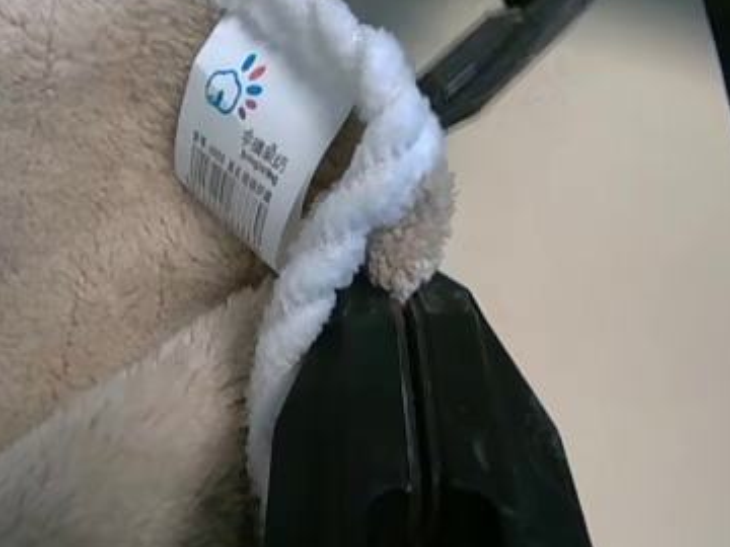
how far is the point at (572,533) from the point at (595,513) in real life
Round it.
15 cm

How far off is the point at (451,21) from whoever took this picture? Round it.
29 cm

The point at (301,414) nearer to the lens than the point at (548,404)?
yes

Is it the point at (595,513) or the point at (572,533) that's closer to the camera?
the point at (572,533)

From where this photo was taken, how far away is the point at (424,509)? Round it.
8 cm

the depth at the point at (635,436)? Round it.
23 cm

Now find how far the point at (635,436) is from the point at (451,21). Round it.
16 cm

